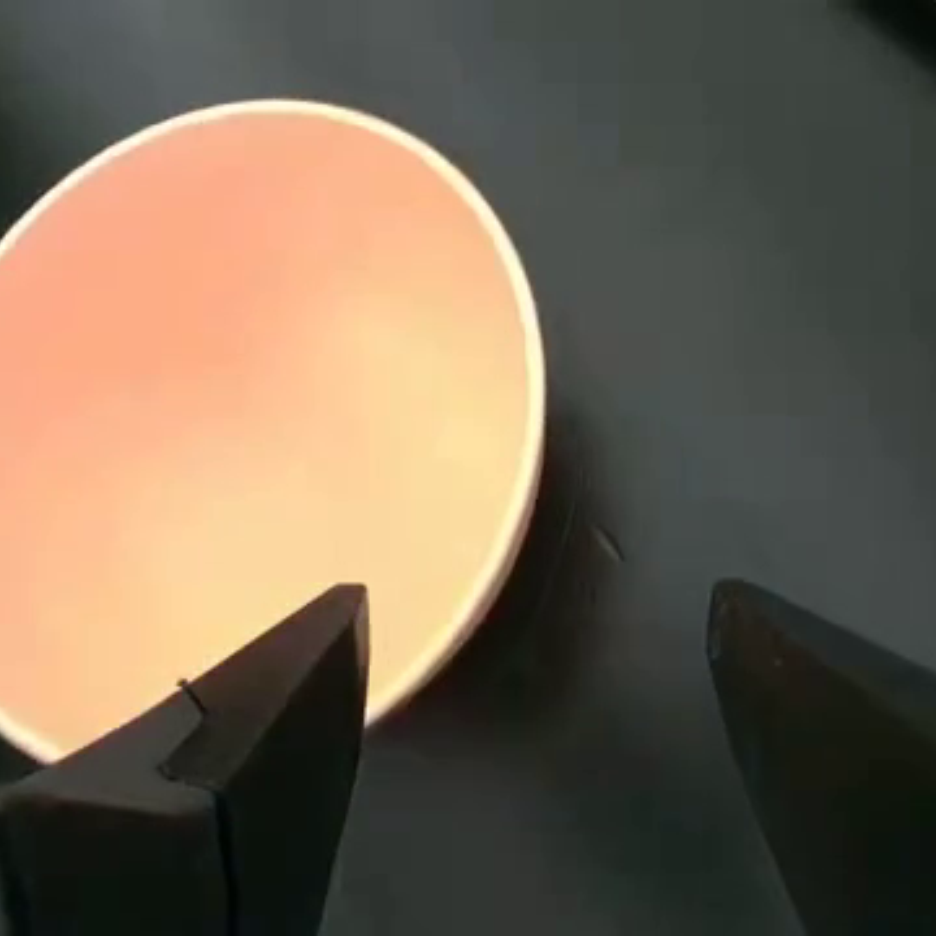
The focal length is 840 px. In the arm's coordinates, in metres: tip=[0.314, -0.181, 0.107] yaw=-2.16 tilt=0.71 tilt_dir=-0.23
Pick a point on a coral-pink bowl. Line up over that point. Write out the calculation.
Coral-pink bowl: at (230, 425)
Spot straight below the gripper: (627, 668)
Offset right in the image ≈ -0.108 m
Offset up in the image ≈ 0.068 m
Image right, in the arm's axes = (cos(yaw), sin(yaw)) = (cos(-2.16), sin(-2.16)) = (-0.556, -0.831)
Image up, in the arm's axes = (-sin(yaw), cos(yaw)) = (0.831, -0.556)
Move = offset right × image right + offset up × image up = -0.108 × (-0.556, -0.831) + 0.068 × (0.831, -0.556) = (0.117, 0.052) m
Goal = tip + move = (0.314, -0.181) + (0.117, 0.052) = (0.431, -0.129) m
Distance to move = √(0.117² + 0.052²) = 0.128 m
Lined up before moving (within 0.02 m)? 0.128 ≥ 0.02, so no
